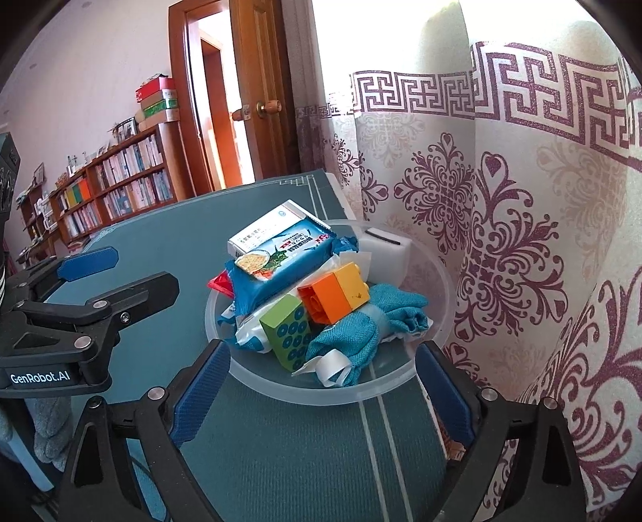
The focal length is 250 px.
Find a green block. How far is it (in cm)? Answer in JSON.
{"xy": [286, 321], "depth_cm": 15.6}
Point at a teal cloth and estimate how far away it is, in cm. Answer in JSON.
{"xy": [357, 336], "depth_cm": 15.7}
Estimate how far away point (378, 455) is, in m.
0.126
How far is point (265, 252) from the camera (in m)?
0.200
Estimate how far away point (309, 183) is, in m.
0.543
